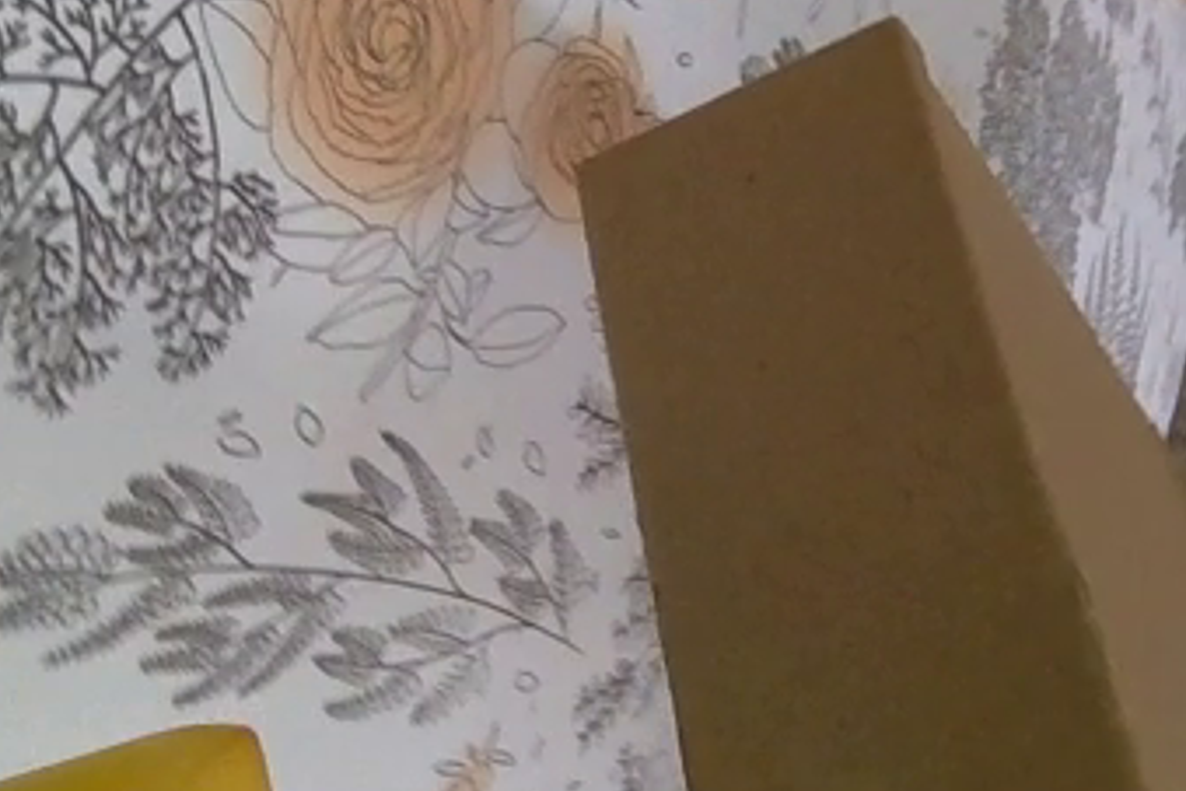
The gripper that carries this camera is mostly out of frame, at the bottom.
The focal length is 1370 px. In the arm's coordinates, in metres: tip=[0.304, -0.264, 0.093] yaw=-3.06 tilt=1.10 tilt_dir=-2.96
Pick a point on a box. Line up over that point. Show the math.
Box: pixel (932, 596)
Spot straight below the gripper: (20, 530)
Offset right in the picture ~ 0.031 m
Offset up in the picture ~ -0.003 m
Picture right, in the arm's axes = (cos(yaw), sin(yaw)) = (cos(-3.06), sin(-3.06)) = (-0.997, -0.082)
Picture up, in the arm's axes = (-sin(yaw), cos(yaw)) = (0.082, -0.997)
Move = offset right * picture right + offset up * picture up = 0.031 * (-0.997, -0.082) + (-0.003) * (0.082, -0.997) = (-0.031, 0.000) m
New position = tip + move = (0.304, -0.264) + (-0.031, 0.000) = (0.273, -0.264) m
Distance to move = sqrt((-0.031)**2 + 0.000**2) = 0.031 m
Lined up already (within 0.02 m)? 0.031 >= 0.02, so no
